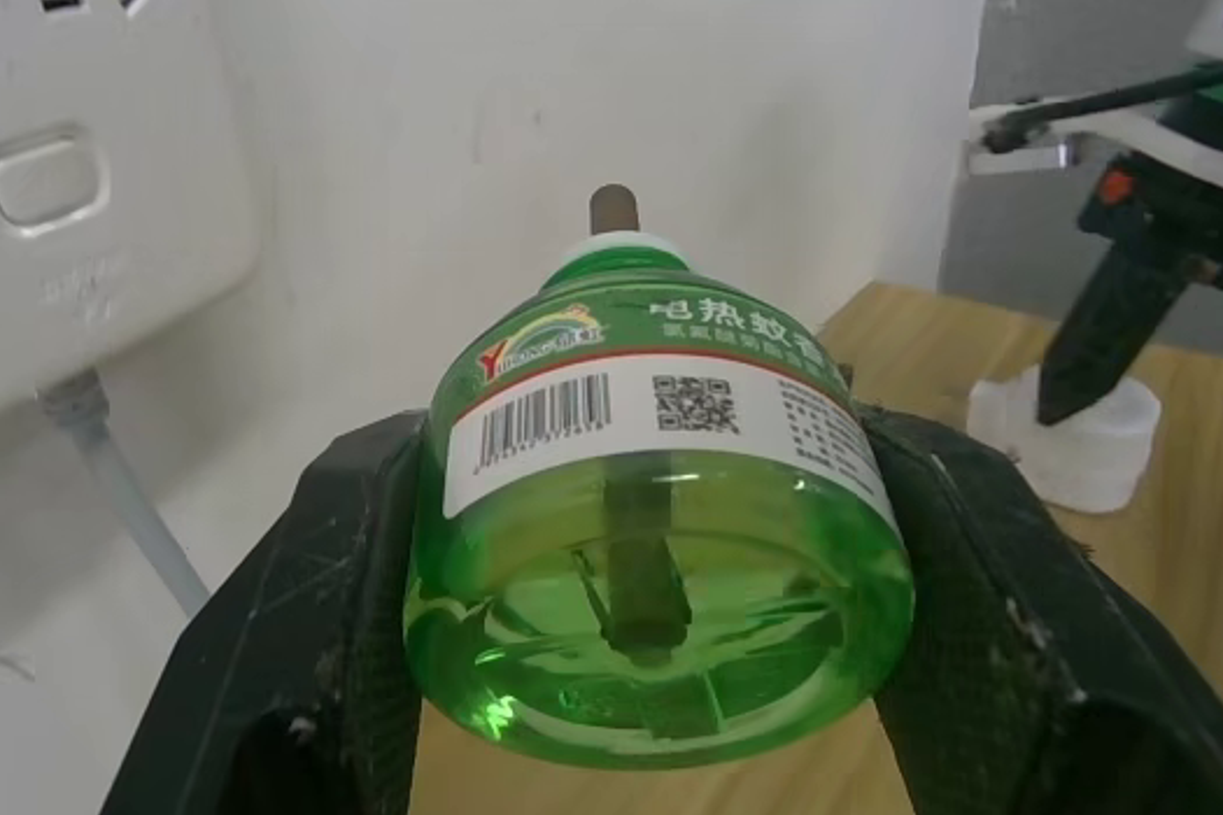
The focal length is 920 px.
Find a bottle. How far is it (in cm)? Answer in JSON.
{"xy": [660, 573], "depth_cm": 7.0}
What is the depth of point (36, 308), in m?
0.146
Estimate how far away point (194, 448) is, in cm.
22.0
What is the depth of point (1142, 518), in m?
0.386
